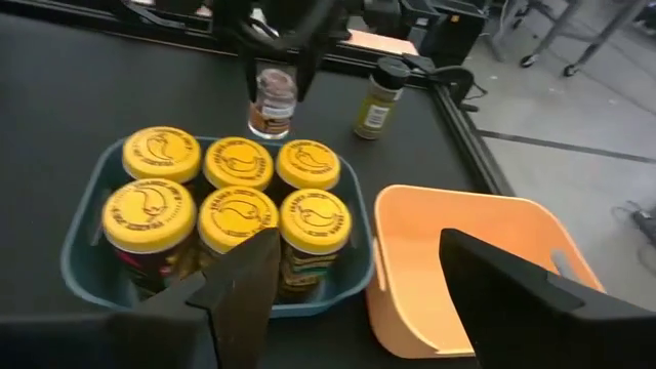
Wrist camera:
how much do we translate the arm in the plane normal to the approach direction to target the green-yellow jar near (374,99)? Right 4.7 centimeters, up 0.9 centimeters.
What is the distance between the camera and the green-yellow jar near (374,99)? 43.1 centimeters.
